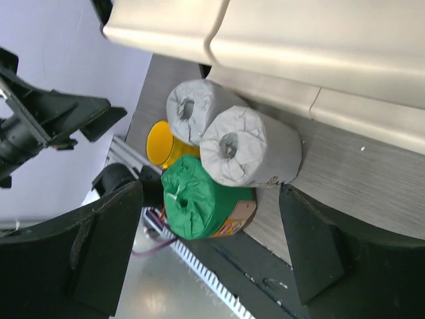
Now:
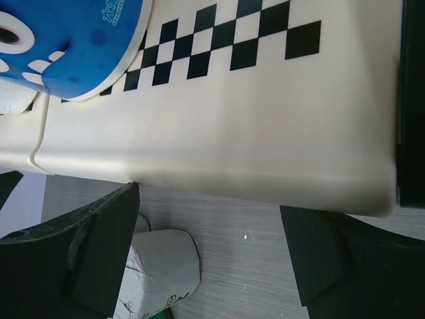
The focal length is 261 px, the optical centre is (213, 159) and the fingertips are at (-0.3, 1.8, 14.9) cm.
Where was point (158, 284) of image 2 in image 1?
[272, 160]
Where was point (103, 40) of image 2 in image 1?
out of view
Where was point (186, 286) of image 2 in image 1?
[285, 175]
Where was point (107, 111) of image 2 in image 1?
out of view
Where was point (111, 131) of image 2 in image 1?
out of view
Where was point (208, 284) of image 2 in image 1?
[303, 181]
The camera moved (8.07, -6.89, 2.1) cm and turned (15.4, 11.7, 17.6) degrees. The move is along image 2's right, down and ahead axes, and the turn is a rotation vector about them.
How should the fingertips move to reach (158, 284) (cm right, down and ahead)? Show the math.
Same point in image 1: (272, 160)
Lens distortion: small
Corrected for the turn = (272, 160) rotated by (-15.4, -11.7, -17.6) degrees = (228, 220)
Shift in x = 228 - 158 = 70 px
Pixels from centre = 228 - 213 = 15 px
Depth = (focal length * move right - pixels from centre * move ahead) / shift = (261 * 8.07 - 15 * 2.1) / 70 = (2106.27 - 31.5) / 70 = 2074.77 / 70 = 29.6 cm
Right of the camera: about -6.4 cm
Down from the camera: about 14.4 cm
From the fingertips = (right, down, depth) - fingertips = (-6.4, 14.4, 29.6) - (-0.3, 1.8, 14.9) = (-6.1, 12.6, 14.7) cm
Would closing now pinch that exact spot? no
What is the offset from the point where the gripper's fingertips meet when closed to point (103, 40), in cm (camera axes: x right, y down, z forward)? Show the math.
Same point in image 1: out of view, so can't triangulate
Depth: about 13.3 cm
Right of the camera = (x - centre x) * depth / focal length = (103 - 213) * 13.3 / 261 = -5.6 cm
Down from the camera = (y - centre y) * depth / focal length = (40 - 159) * 13.3 / 261 = -6.1 cm
From the fingertips = (right, down, depth) - fingertips = (-5.6, -6.1, 13.3) - (-0.3, 1.8, 14.9) = (-5.3, -7.9, -1.6) cm
Would closing now pinch that exact spot? no
